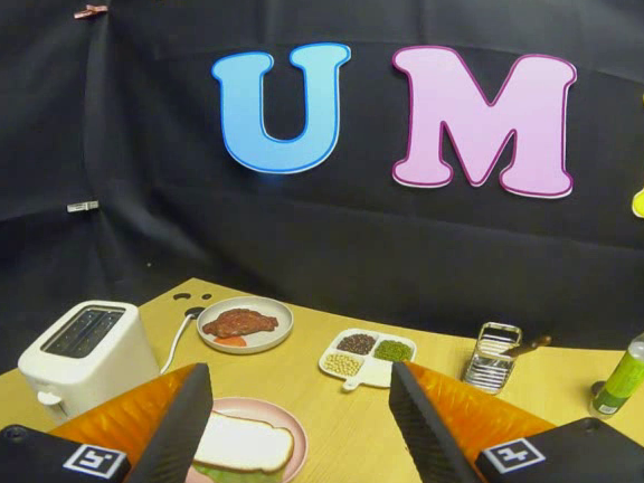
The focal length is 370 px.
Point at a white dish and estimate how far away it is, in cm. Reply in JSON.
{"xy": [262, 340], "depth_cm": 69.3}
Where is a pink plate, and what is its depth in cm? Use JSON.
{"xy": [246, 407], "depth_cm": 46.5}
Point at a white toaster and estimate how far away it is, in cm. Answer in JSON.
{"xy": [87, 360], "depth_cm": 36.9}
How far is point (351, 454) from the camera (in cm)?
40.1
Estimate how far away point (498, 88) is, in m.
0.560
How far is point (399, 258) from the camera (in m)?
0.744
